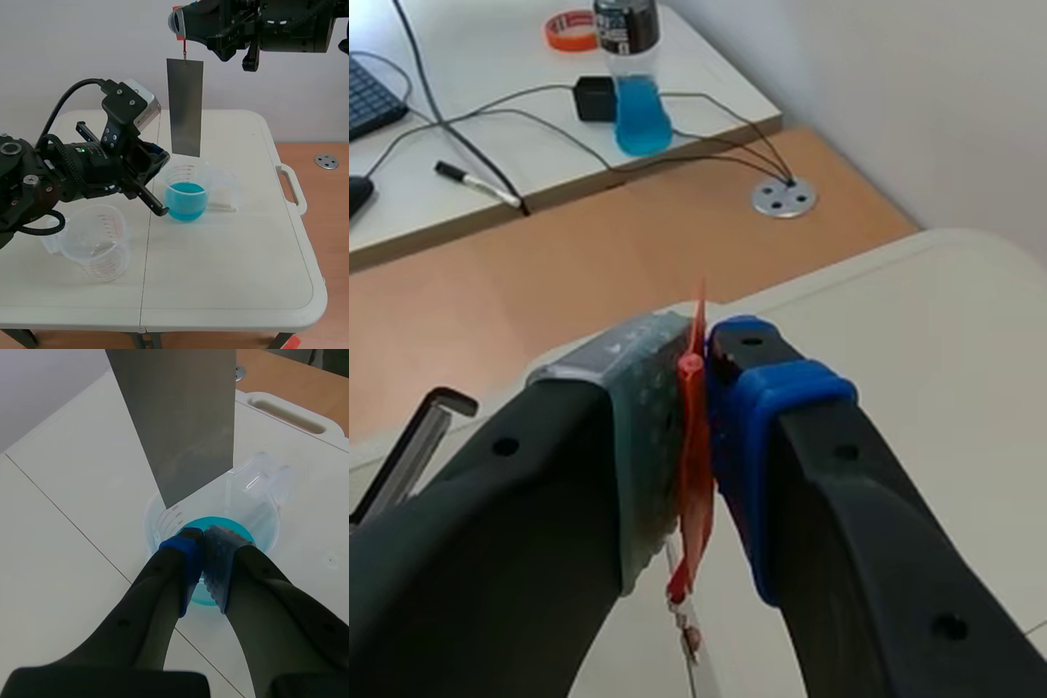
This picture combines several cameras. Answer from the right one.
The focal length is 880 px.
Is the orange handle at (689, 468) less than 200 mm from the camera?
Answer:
Yes
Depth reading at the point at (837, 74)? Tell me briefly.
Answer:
The camera is separated from the point at (837, 74) by 977 mm.
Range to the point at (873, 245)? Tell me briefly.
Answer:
From where the picture was taken, the point at (873, 245) is about 921 mm away.
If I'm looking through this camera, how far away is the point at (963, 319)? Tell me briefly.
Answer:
Measured from the camera, the point at (963, 319) is 544 mm away.
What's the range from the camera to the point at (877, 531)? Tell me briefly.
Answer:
Along the camera's viewing axis, the point at (877, 531) is 75 mm out.
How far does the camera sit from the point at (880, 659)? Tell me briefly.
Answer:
Relative to the camera, the point at (880, 659) sits at a depth of 62 mm.
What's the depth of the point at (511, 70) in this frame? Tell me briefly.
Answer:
The point at (511, 70) sits 1214 mm from the camera.
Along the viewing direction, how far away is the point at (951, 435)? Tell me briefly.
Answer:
The point at (951, 435) is at a depth of 486 mm.
